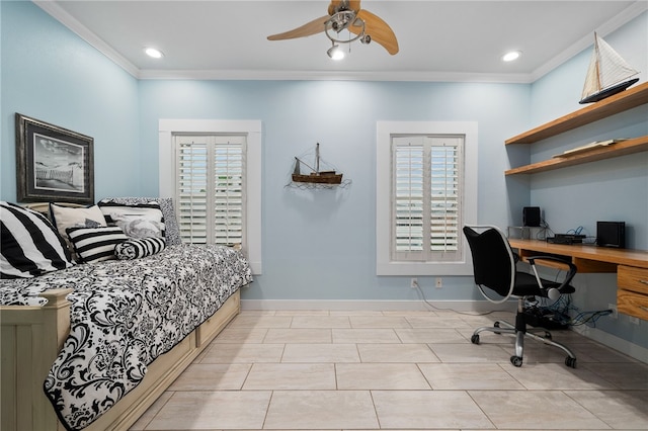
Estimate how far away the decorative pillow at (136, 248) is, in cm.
206.2
